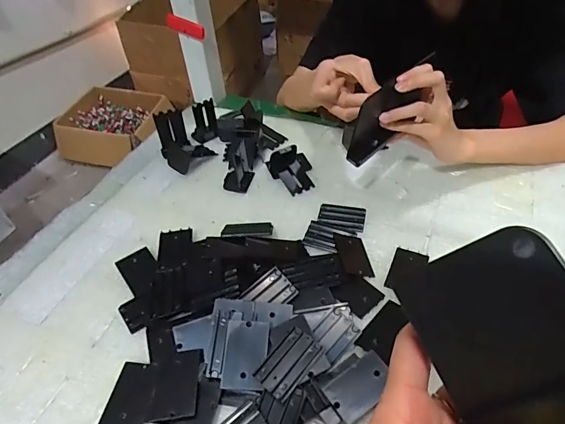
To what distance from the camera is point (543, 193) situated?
501 millimetres

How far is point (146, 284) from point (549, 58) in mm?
608

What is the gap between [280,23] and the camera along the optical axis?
2.060 m

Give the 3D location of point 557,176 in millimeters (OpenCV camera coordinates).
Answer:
(358, -47, 523)

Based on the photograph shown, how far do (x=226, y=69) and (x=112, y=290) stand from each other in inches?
62.09

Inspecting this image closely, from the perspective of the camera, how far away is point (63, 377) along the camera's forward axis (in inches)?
15.20

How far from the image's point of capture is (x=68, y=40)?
5.882 feet

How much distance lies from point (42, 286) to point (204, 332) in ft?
0.636

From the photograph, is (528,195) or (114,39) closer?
(528,195)

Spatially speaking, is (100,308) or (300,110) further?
(300,110)

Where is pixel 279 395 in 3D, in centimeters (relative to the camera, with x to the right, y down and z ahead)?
(-0.2, 14.7, 33.9)

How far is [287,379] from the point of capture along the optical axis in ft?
1.129

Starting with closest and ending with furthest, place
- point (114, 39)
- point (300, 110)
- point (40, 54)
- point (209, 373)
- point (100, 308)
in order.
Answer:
point (209, 373) < point (100, 308) < point (300, 110) < point (40, 54) < point (114, 39)

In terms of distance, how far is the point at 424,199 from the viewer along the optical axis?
505 mm

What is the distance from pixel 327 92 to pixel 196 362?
298 millimetres

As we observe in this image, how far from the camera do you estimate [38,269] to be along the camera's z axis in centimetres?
47.3

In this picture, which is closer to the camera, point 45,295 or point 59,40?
point 45,295

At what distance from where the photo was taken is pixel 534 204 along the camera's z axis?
0.487m

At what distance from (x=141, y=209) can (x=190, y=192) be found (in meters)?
0.062

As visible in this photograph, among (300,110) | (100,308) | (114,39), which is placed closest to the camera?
(100,308)

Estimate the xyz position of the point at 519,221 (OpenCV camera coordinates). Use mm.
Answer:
(270, 11, 462)

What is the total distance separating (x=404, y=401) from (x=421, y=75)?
0.350m

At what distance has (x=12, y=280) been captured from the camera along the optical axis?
1.528 ft
